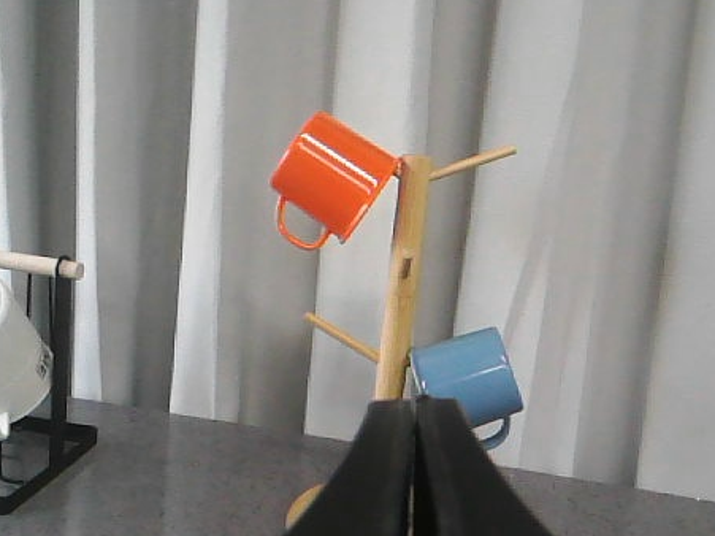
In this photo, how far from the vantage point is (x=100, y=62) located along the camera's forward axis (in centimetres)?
72.0

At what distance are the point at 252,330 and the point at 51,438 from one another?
0.201m

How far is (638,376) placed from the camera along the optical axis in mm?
699

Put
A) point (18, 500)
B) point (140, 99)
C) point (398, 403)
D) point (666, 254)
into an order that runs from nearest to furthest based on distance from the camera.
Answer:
point (398, 403) → point (18, 500) → point (666, 254) → point (140, 99)

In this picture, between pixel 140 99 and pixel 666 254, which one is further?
pixel 140 99

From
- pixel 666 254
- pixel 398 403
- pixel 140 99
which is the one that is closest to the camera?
pixel 398 403

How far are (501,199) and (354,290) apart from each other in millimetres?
158

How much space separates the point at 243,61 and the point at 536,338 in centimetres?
35.8

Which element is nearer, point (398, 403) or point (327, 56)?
point (398, 403)

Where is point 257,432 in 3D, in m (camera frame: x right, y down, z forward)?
(-0.096, 0.158, 0.763)

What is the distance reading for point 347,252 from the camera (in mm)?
713

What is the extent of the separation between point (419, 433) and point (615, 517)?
0.621 m

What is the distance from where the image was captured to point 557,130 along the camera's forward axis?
646 millimetres

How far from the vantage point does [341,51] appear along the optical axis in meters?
0.689

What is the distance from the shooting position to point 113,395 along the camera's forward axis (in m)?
0.813

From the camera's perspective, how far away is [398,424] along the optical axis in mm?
102

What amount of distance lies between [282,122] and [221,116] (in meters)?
0.058

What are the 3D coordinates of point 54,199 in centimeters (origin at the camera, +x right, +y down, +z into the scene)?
(-29.4, -6.7, 78.9)

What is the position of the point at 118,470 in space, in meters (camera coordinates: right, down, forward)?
(-0.198, 0.168, 0.670)

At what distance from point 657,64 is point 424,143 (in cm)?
20.5

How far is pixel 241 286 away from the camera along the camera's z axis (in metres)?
0.758

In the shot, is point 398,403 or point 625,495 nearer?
point 398,403

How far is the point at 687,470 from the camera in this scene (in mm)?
693
